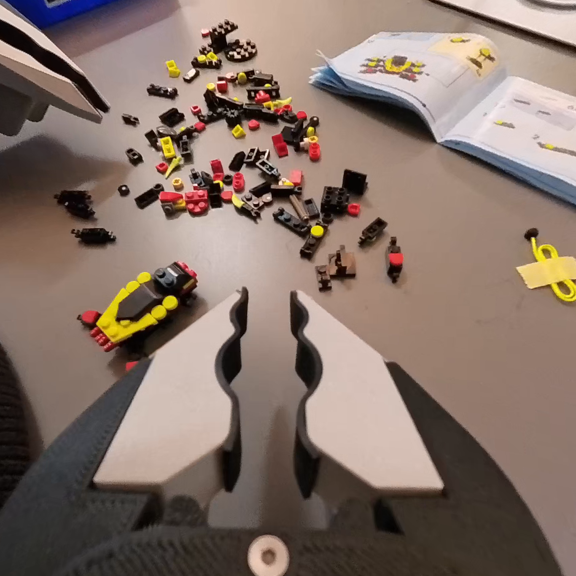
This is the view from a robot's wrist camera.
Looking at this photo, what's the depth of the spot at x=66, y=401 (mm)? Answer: 175 millimetres
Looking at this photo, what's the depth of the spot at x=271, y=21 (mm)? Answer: 387 millimetres
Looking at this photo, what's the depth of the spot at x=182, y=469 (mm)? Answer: 61 millimetres
